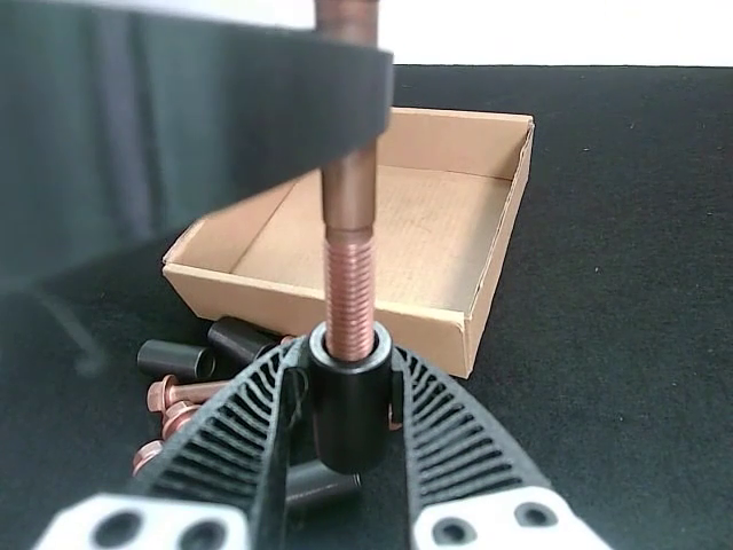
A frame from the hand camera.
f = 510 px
Of the two, the black sleeve at 347,401 and the spot at 396,124, the one nearest the camera is the black sleeve at 347,401.
In this photo, of the spot at 367,157 and the spot at 62,387, the one closer to the camera is the spot at 367,157.
In terms of distance to the camera, between the spot at 485,191 and the spot at 648,76 the larger belongs to the spot at 648,76.
The z-distance from the camera to the spot at 672,344 is twenty-four centimetres.
Seen from the camera, the spot at 44,295 lies at a depth of thirty-three centimetres.
